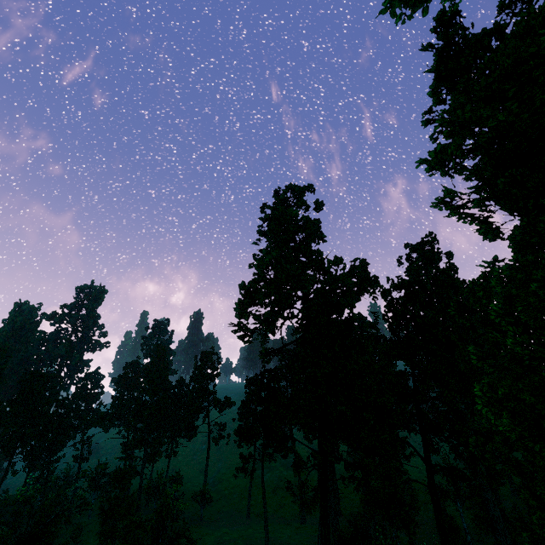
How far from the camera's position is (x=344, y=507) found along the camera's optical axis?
52625mm

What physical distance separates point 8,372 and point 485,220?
104856 mm

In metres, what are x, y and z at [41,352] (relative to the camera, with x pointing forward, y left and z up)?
(77.88, 66.07, -22.75)

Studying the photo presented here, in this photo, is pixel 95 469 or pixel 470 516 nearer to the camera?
pixel 470 516

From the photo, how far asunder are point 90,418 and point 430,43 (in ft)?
267

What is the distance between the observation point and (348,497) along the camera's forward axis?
55875 millimetres

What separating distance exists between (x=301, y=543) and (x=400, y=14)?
5638cm

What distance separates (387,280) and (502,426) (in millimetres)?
22523

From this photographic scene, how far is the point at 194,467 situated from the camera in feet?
243

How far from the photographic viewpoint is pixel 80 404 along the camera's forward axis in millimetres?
64688

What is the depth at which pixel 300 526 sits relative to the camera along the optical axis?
45.8m

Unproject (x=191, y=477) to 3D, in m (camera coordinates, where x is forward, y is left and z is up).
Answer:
(68.25, 20.37, -51.29)

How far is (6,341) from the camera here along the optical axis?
78250 millimetres

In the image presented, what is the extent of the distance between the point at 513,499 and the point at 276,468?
48230 mm

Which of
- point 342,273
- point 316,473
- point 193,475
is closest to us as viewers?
point 342,273

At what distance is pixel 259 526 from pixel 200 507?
551 inches

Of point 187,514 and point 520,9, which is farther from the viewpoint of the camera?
point 187,514

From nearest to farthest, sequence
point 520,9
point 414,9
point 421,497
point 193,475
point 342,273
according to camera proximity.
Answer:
point 414,9 < point 520,9 < point 342,273 < point 421,497 < point 193,475

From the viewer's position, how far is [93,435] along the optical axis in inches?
2490

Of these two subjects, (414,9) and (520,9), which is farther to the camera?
(520,9)

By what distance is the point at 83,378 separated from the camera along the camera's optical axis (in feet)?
224

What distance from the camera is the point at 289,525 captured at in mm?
46406

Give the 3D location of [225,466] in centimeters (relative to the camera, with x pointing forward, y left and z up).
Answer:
(7056, 1224, -5017)
